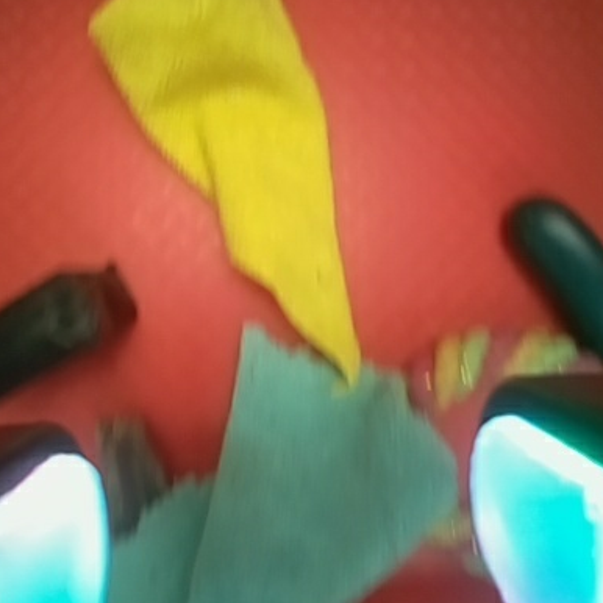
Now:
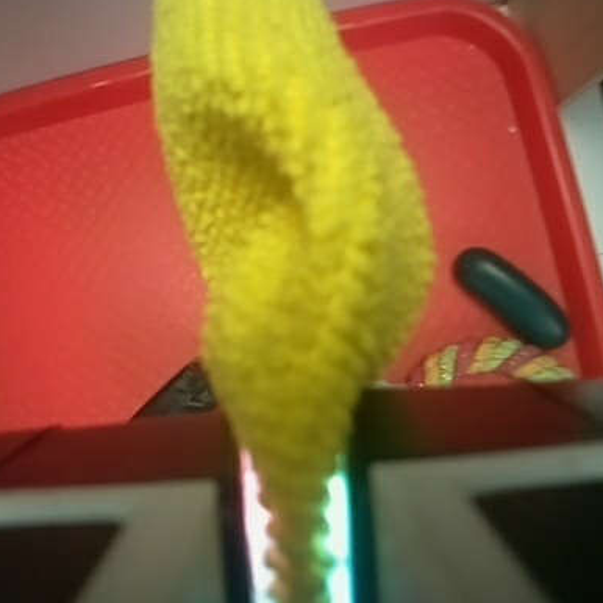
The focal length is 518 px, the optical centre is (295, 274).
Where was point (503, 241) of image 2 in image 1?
[579, 199]
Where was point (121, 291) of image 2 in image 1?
[2, 151]
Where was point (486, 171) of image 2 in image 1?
[575, 95]
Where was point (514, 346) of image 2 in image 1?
[568, 350]
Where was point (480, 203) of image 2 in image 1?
[558, 138]
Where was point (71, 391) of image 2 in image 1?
out of view
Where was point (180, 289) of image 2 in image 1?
[93, 167]
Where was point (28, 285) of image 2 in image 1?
out of view
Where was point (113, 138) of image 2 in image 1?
out of view
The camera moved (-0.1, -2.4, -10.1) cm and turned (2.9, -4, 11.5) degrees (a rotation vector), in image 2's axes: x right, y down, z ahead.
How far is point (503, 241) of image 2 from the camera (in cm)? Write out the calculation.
Match in image 1: (579, 199)
Lens distortion: too large to triangulate
Depth ≈ 29.5 cm
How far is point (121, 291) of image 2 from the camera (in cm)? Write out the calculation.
Match in image 1: (2, 151)
Lens distortion: too large to triangulate
Depth ≈ 29.6 cm
